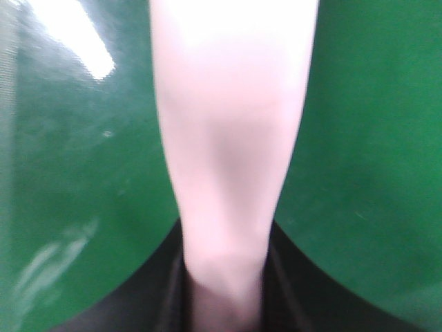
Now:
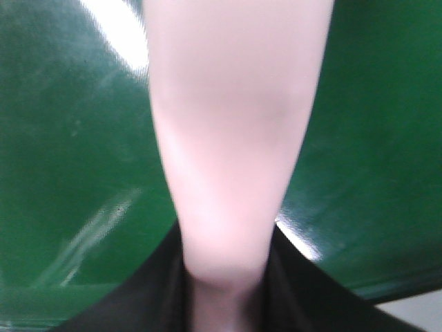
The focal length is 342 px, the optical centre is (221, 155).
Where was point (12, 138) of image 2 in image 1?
[45, 192]
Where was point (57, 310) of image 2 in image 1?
out of view
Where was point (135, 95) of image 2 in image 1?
hidden
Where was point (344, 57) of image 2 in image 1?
[373, 134]
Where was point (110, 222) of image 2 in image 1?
hidden
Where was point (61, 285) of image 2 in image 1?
out of view
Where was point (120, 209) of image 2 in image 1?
hidden
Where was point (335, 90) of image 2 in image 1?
[363, 161]
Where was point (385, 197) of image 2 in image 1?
[398, 256]
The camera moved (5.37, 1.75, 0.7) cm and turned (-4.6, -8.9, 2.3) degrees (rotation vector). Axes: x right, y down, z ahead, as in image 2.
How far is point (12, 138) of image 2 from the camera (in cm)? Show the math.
Match in image 1: (45, 192)
Lens distortion: small
With the camera's turn undone = (45, 192) rotated by (4.6, 8.9, -2.3) degrees = (109, 168)
Parallax in x = 109 - 12 = 97 px
Pixels from centre = 109 - 221 = -112 px
Depth = (focal length * move right - pixels from centre * move ahead) / parallax = (342 * 5.37 - (-112) * 0.7) / 97 = (1836.54 - (-78.4)) / 97 = 1914.94 / 97 = 19.7 cm
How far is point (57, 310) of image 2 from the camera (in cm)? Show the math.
Match in image 1: out of view, so can't triangulate
Estimated depth: about 23.4 cm
